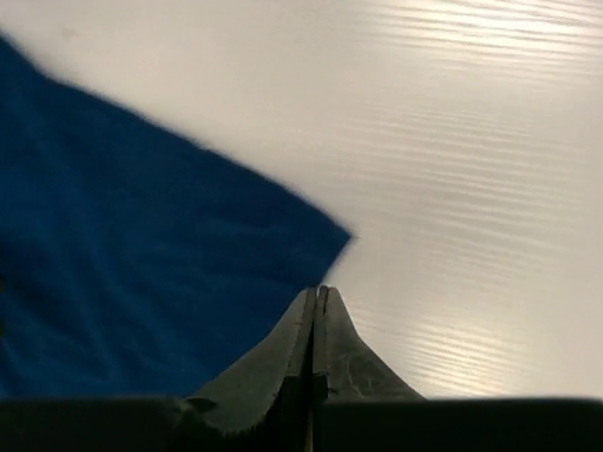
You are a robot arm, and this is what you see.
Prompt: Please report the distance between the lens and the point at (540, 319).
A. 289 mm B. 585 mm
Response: A. 289 mm

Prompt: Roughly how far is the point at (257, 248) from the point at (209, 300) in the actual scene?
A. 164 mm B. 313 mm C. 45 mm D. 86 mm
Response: C. 45 mm

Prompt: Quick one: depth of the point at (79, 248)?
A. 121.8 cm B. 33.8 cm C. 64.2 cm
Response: B. 33.8 cm

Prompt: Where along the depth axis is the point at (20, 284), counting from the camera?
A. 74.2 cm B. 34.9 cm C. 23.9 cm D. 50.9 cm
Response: B. 34.9 cm

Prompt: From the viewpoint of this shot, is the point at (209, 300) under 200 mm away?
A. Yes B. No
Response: B. No

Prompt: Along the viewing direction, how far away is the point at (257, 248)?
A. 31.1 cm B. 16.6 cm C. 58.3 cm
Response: A. 31.1 cm

